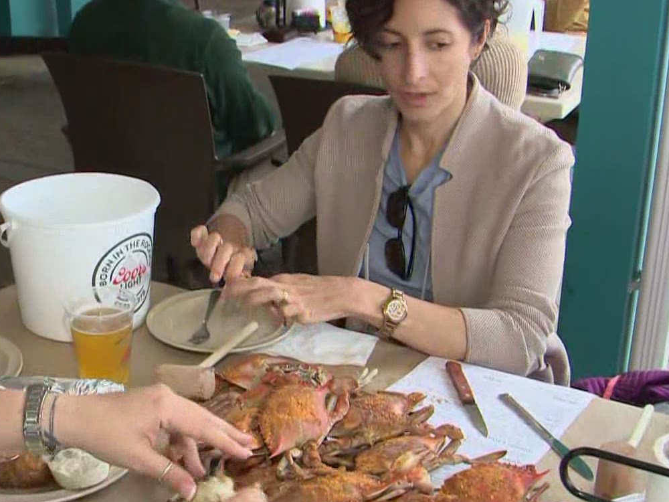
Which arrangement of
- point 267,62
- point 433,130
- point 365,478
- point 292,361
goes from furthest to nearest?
point 267,62
point 433,130
point 292,361
point 365,478

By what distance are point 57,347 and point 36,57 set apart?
5.89m

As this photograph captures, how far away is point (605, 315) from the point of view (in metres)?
2.38

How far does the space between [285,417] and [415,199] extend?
74 centimetres

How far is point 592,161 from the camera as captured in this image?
225 cm

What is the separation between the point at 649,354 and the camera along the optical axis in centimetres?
237

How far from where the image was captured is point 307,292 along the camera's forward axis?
156cm

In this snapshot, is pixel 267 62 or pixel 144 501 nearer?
pixel 144 501

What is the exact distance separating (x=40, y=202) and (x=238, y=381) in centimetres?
54

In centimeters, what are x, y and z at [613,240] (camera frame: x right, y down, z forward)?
(63, -2, 229)

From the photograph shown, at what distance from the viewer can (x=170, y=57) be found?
2895 millimetres

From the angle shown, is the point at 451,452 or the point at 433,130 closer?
the point at 451,452

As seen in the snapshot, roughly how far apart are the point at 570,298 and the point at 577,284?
46mm

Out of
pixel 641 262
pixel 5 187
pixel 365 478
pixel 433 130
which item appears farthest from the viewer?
pixel 5 187

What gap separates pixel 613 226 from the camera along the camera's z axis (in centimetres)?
229

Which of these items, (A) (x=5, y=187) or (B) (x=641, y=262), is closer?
(B) (x=641, y=262)

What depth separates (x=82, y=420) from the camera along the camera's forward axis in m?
1.13

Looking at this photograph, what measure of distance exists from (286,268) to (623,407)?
5.57ft

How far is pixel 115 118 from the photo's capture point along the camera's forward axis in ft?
8.94

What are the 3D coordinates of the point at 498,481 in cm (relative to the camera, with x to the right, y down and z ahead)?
(18, 26, 110)

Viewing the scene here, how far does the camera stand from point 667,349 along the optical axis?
2.38 meters

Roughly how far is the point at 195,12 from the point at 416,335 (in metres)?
1.79

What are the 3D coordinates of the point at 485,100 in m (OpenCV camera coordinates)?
(0.27, -0.27, 1.81)
